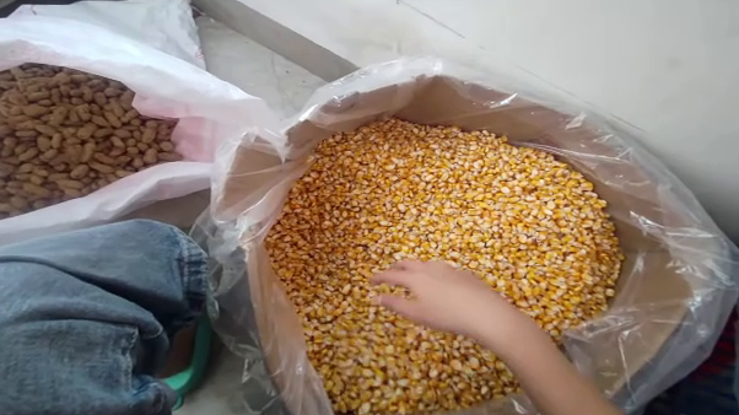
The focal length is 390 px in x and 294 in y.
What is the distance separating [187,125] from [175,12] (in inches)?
11.92

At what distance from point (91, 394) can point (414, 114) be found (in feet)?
1.518

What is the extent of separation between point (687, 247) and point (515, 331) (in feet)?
0.957

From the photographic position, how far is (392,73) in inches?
15.55

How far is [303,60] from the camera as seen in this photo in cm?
65.9

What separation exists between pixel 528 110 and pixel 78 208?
20.12 inches

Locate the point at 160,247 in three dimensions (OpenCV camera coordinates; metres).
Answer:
(-0.207, 0.048, 0.388)

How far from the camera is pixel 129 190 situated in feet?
1.394

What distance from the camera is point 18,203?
484mm

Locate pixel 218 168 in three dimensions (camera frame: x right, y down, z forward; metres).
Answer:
(-0.140, -0.051, 0.350)

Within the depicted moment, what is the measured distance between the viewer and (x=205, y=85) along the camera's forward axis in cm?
38.7

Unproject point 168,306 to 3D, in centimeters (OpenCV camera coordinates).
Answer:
(-18.8, 11.8, 37.9)

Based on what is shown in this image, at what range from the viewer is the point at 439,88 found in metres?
0.403

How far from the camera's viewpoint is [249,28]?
637mm

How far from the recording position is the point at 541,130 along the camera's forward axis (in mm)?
475

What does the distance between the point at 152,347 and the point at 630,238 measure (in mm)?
535

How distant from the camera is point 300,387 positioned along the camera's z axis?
356 millimetres

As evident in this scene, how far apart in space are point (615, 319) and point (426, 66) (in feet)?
1.313
